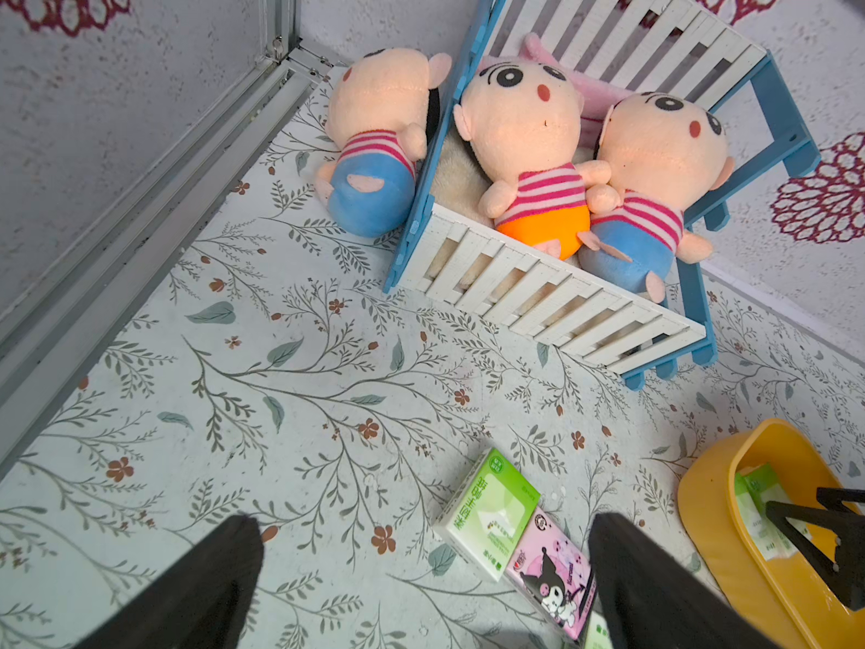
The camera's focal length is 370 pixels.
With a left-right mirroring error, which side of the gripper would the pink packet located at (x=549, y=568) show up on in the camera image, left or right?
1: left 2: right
1: left
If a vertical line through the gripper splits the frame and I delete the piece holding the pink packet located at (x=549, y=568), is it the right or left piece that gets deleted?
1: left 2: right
2: right
